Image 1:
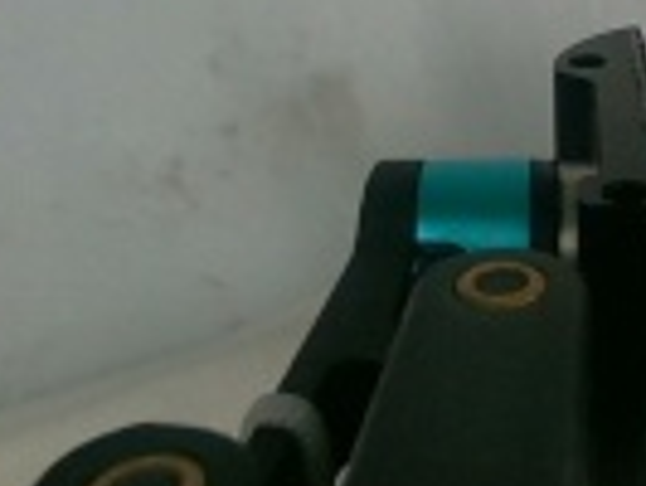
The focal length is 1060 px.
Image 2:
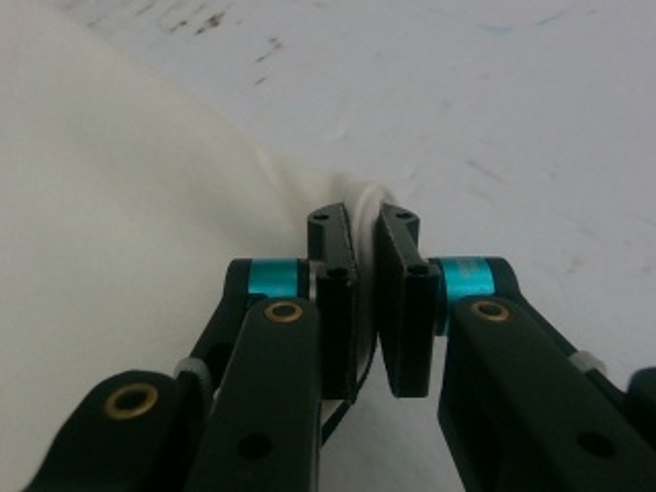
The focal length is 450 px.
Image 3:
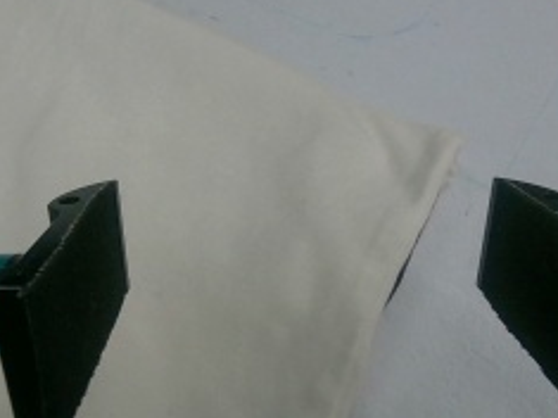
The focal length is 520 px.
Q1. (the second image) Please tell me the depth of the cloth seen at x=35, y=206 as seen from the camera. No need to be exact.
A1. Roughly 14cm from the viewpoint.

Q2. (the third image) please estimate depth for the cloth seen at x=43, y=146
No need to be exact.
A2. Roughly 21cm.

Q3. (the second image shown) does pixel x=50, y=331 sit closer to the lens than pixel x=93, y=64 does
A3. yep

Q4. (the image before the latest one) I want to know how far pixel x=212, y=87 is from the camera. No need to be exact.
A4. Around 17cm.

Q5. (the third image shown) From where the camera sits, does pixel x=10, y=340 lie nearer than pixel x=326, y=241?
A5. yep

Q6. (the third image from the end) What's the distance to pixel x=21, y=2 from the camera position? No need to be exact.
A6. About 13cm.

